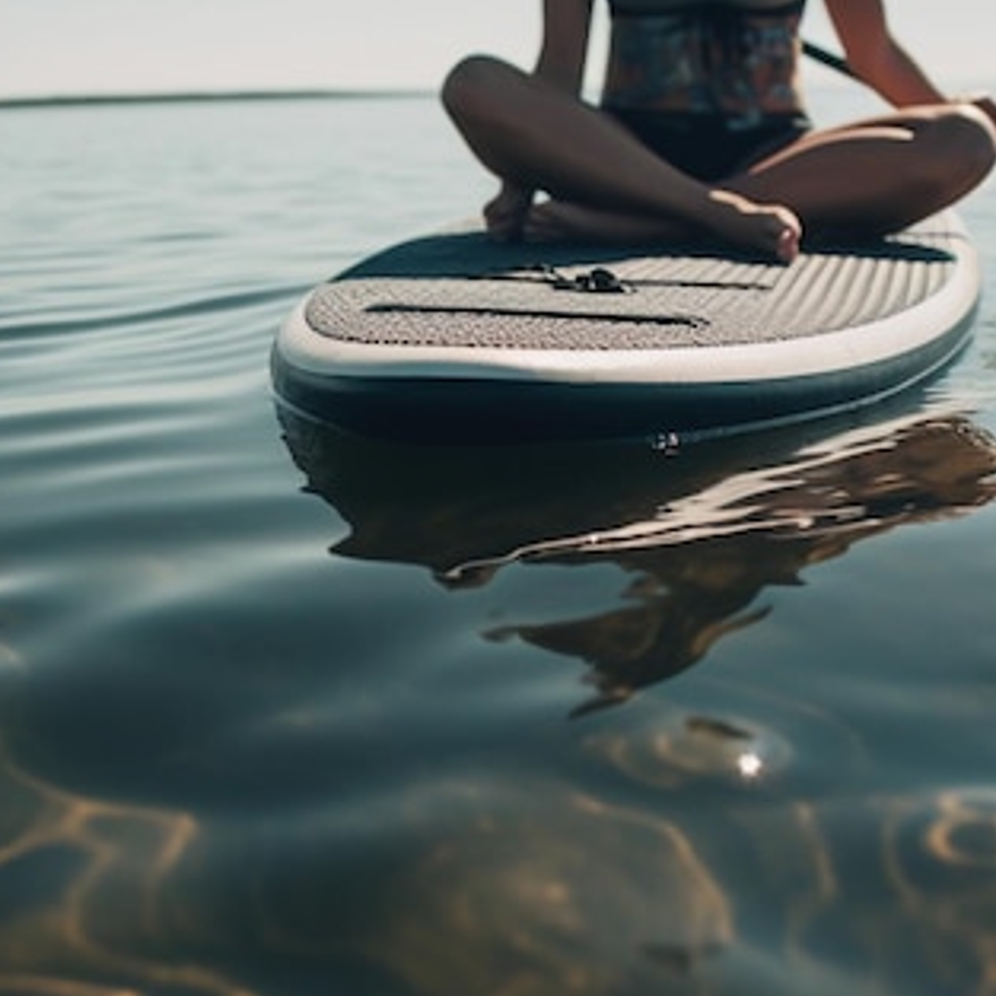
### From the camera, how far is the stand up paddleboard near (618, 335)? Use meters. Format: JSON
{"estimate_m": 2.05}

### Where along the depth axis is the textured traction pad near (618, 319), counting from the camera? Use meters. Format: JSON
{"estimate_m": 2.12}

